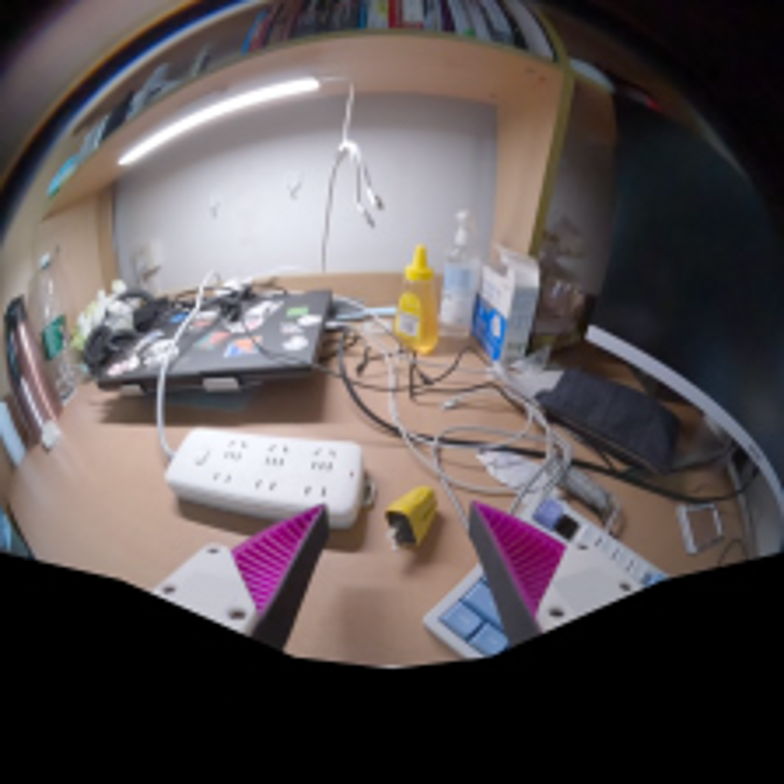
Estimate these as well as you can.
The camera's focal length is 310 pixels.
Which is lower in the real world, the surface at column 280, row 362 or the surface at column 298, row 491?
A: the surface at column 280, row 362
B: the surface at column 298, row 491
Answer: B
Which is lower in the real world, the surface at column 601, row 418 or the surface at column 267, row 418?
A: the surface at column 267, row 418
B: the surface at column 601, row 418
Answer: A
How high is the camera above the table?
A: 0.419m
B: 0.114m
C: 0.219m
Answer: C
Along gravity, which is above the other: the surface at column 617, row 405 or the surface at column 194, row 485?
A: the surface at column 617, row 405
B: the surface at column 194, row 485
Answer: A
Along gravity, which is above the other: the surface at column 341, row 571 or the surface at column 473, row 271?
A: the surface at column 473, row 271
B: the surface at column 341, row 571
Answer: A
